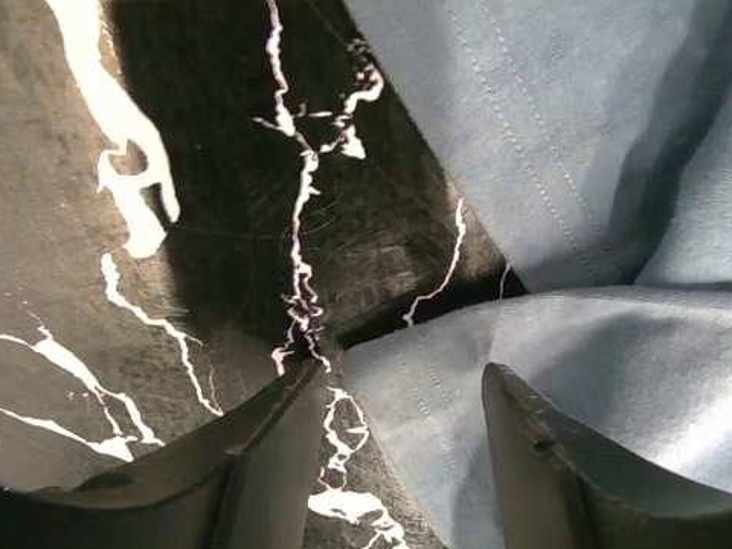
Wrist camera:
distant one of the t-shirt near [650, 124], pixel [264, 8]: t-shirt near [650, 124]
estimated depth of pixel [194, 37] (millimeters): 103
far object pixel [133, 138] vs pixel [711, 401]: pixel [711, 401]
